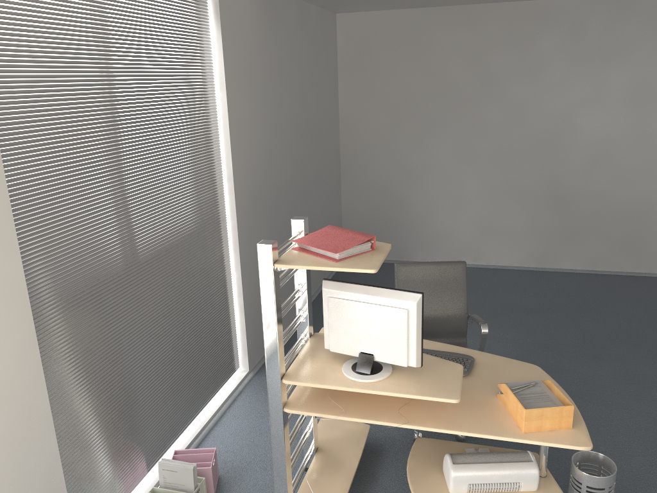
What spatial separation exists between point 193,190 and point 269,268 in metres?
1.36

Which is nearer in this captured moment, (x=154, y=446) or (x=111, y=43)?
(x=111, y=43)

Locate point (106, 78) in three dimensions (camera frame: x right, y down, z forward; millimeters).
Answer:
(-1102, -834, 2828)

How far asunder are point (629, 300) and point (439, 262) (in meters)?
3.04

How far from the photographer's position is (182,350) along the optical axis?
3653 millimetres

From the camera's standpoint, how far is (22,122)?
232cm

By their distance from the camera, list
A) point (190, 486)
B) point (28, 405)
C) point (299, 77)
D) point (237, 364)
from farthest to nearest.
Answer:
1. point (299, 77)
2. point (237, 364)
3. point (190, 486)
4. point (28, 405)

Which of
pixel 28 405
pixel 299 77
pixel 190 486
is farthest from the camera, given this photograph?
pixel 299 77

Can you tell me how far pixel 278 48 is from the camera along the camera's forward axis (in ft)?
15.9

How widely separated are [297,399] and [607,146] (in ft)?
16.4

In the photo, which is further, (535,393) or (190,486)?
(190,486)

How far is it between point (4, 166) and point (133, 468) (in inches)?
71.9

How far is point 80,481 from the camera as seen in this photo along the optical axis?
2.76 metres

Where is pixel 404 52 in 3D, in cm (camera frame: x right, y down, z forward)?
(87, -221, 651)

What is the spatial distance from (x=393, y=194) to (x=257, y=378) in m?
3.29

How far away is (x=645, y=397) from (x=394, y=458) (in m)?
1.97

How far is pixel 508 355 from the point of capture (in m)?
4.76

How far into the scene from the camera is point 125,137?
9.80 feet

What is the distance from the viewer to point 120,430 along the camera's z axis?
3.06m

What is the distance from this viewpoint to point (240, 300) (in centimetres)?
439

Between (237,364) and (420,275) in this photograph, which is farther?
(237,364)

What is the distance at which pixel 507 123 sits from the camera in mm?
6424

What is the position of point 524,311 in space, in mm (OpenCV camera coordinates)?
(1934, 643, 5615)
